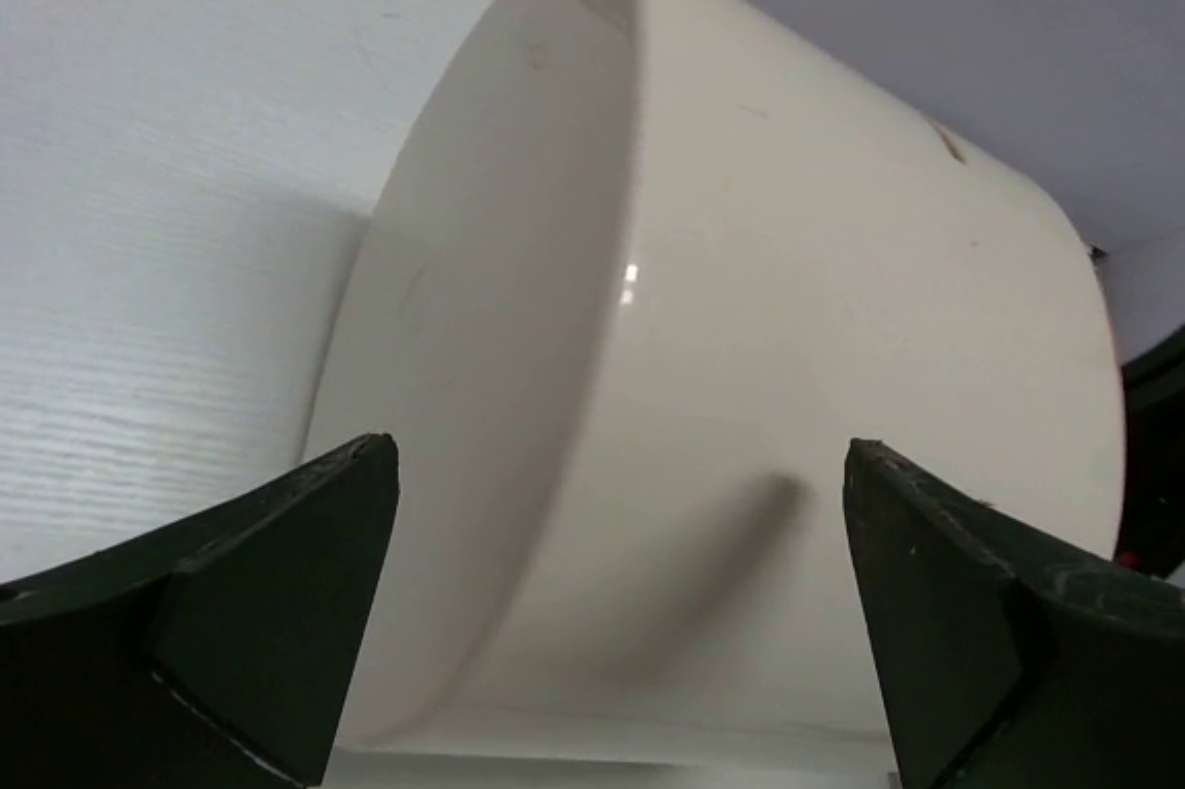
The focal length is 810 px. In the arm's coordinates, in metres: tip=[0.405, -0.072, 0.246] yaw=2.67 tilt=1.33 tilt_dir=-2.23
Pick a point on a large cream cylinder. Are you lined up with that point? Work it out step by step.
Large cream cylinder: pixel (671, 259)
Where the gripper would land if it went straight down: (615, 456)
Offset right in the picture ~ -0.007 m (measured parallel to the ground, though from here the point appears right of the landing spot)
Offset up in the picture ~ 0.028 m
Picture right, in the arm's axes = (cos(yaw), sin(yaw)) = (cos(2.67), sin(2.67)) = (-0.891, 0.454)
Picture up, in the arm's axes = (-sin(yaw), cos(yaw)) = (-0.454, -0.891)
Move = offset right * picture right + offset up * picture up = -0.007 * (-0.891, 0.454) + 0.028 * (-0.454, -0.891) = (-0.006, -0.028) m
Goal = tip + move = (0.405, -0.072) + (-0.006, -0.028) = (0.399, -0.100) m
Length of the move = sqrt((-0.006)**2 + (-0.028)**2) = 0.029 m
Lined up (within 0.02 m)? 0.029 >= 0.02, so no
